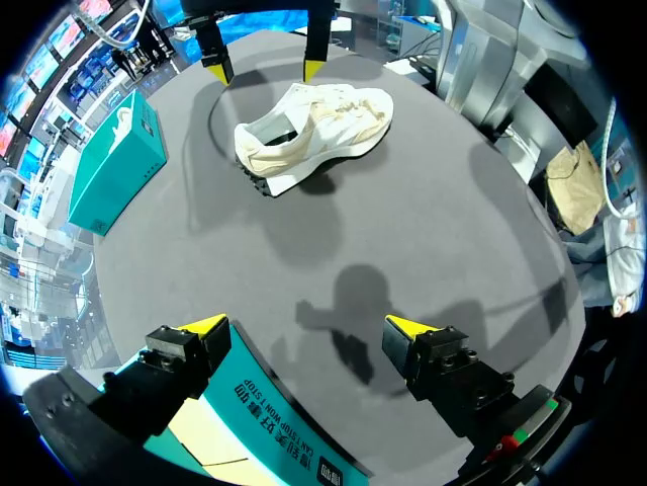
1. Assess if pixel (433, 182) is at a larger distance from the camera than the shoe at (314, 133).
yes
